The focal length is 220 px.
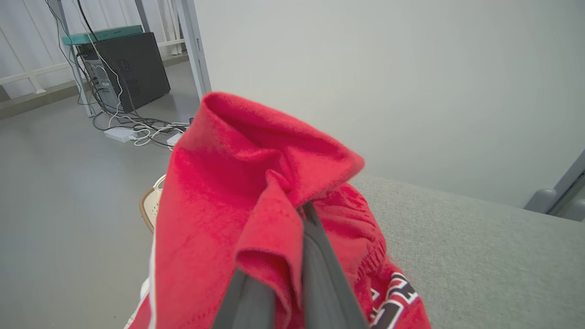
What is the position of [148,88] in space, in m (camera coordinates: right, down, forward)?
(-0.958, -0.581, 1.466)

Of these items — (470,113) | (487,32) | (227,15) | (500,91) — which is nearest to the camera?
(487,32)

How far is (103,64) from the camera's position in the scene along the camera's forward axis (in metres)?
1.188

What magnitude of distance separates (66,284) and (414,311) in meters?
0.797

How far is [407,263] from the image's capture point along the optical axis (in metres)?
0.204

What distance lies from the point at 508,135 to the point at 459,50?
0.224 meters

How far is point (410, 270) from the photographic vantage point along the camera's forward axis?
0.651 feet

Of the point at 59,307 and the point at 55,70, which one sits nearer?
the point at 59,307

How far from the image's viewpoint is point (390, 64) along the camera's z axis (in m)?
0.503

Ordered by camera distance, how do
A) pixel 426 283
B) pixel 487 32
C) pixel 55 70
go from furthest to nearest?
pixel 55 70, pixel 487 32, pixel 426 283

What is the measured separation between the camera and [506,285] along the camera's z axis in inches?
7.21

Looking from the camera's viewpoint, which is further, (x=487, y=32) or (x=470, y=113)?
(x=470, y=113)

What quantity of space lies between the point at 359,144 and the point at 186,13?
0.612 m

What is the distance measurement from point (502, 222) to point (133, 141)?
133.7 cm

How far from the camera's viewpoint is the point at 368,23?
1.550 feet

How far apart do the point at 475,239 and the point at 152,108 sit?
1.642m

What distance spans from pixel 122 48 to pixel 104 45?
101 mm

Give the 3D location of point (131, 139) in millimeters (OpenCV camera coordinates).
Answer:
(-802, -181, 1100)

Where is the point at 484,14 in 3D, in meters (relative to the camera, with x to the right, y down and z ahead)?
(0.354, -0.296, 0.388)

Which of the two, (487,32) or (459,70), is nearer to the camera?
(487,32)

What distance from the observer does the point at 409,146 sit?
59.3cm

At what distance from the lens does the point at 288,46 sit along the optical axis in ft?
1.871

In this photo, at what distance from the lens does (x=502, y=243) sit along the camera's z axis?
0.218 metres
